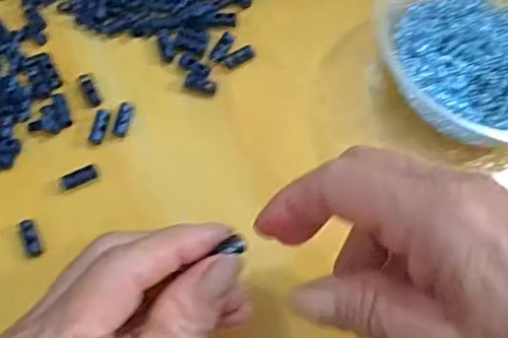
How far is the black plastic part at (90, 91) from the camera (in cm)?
31.2
